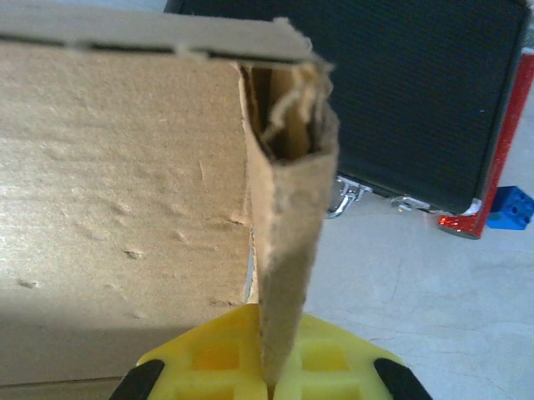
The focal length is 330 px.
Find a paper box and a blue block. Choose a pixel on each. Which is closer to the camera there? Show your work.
Paper box: at (126, 208), depth ≈ 8.1 cm
Blue block: at (511, 208), depth ≈ 30.5 cm
Comparison: 8.1 < 30.5
Closer: paper box
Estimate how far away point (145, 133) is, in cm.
6.8
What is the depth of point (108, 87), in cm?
6.1
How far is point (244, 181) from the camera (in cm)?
7.7
